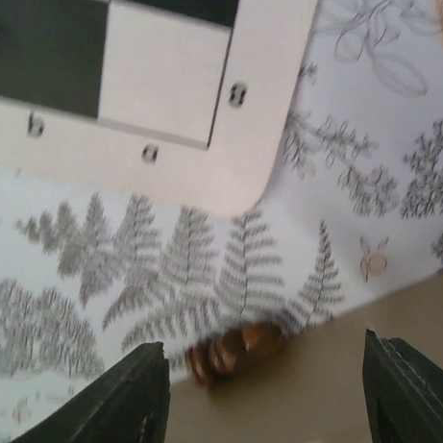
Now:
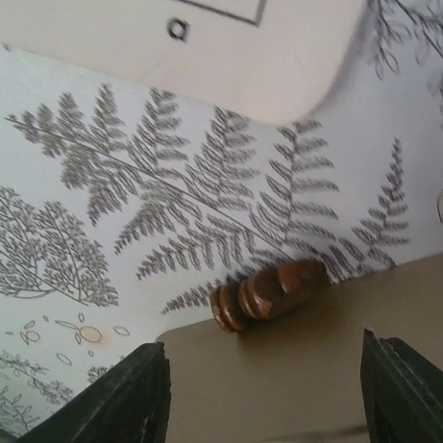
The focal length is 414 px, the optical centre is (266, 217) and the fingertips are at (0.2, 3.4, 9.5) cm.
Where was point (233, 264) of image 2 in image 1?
[203, 331]
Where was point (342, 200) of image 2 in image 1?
[286, 270]
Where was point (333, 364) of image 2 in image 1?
[293, 403]
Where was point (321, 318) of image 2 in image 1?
[278, 370]
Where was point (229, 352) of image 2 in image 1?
[201, 404]
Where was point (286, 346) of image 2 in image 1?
[251, 397]
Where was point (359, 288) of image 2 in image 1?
[309, 340]
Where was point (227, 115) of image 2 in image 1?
[191, 212]
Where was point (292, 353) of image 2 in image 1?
[256, 402]
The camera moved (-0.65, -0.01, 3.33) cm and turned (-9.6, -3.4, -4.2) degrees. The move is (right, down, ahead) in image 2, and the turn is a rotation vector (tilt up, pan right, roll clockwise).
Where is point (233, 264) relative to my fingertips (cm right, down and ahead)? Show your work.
In image 1: (203, 331)
Lens distortion: small
Corrected for the turn = (203, 331) rotated by (9.6, 3.4, 4.2) degrees = (224, 255)
Shift in x = 224 − 233 = -9 px, too small to triangulate
Depth by eye ≈ 14.1 cm
Right of the camera = (x − centre x) × depth ÷ focal length = (233 − 266) × 14.1 ÷ 414 = -1.1 cm
Down from the camera = (y − centre y) × depth ÷ focal length = (264 − 217) × 14.1 ÷ 414 = 1.6 cm
From the fingertips = (right, down, depth) − fingertips = (-1.1, 1.6, 14.1) − (0.2, 3.4, 9.5) = (-1.3, -1.8, 4.6) cm
Between the fingers? no
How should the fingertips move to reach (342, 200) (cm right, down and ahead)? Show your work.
In image 1: (286, 270)
Lens distortion: small
Corrected for the turn = (286, 270) rotated by (9.6, 3.4, 4.2) degrees = (309, 203)
Shift in x = 309 − 342 = -33 px
Pixels from centre = 309 − 266 = 43 px
Depth = (focal length × move right − pixels from centre × move ahead) ÷ shift = (414 × (-0.65) − 43 × 3.33) ÷ (-33) = (-269.1 − 143.19) ÷ (-33) = -412.29 ÷ (-33) = 12.5 cm
Right of the camera = (x − centre x) × depth ÷ focal length = (342 − 266) × 12.5 ÷ 414 = 2.3 cm
Down from the camera = (y − centre y) × depth ÷ focal length = (200 − 217) × 12.5 ÷ 414 = -0.5 cm
From the fingertips = (right, down, depth) − fingertips = (2.3, -0.5, 12.5) − (0.2, 3.4, 9.5) = (2.1, -3.9, 3.0) cm
Between the fingers? no
